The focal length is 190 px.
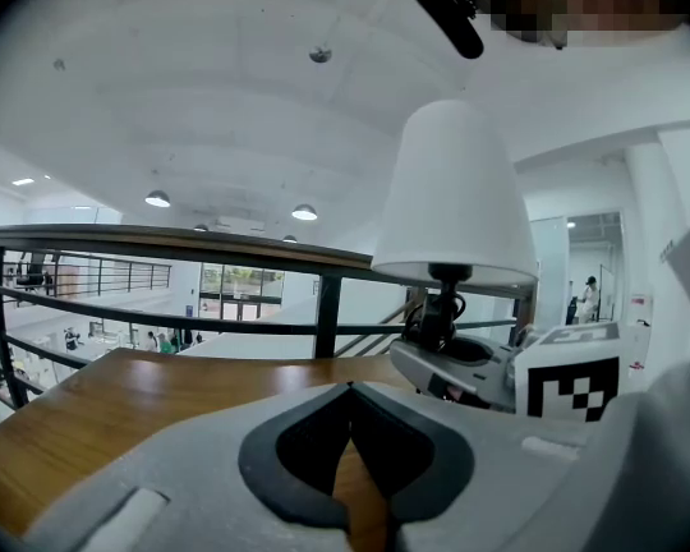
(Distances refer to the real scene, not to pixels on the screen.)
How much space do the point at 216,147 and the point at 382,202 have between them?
3.758 meters

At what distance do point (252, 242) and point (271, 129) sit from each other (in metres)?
3.954

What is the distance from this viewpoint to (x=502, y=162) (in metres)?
0.132

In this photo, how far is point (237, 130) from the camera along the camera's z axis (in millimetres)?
3044

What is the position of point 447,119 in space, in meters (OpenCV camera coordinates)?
(0.097, -0.154, 0.146)

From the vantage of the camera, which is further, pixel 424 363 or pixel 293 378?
pixel 293 378

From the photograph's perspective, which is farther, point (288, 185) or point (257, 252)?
point (288, 185)

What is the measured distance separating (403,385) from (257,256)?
0.481 metres

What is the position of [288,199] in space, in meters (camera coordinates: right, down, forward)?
(-1.755, -2.359, 5.695)

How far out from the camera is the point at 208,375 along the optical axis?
31.1cm

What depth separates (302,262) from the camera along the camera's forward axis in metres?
0.547

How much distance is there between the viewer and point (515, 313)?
114.6cm

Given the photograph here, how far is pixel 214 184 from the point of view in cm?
464.5

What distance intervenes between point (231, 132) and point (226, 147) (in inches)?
19.78

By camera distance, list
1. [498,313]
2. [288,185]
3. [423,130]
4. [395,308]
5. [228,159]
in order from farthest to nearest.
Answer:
[288,185] → [228,159] → [498,313] → [395,308] → [423,130]

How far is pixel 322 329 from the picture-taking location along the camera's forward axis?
1.839 ft

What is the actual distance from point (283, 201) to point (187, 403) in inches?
249.64

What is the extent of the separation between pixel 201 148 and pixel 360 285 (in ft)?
14.870

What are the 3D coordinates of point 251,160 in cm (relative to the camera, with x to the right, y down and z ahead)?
(-218.9, -271.5, 394.8)

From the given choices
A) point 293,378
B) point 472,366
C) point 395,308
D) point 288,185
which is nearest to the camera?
point 472,366

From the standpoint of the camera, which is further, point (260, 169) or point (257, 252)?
point (260, 169)

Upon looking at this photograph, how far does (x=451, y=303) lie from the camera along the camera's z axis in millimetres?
179

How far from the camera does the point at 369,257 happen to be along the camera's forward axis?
0.630 meters
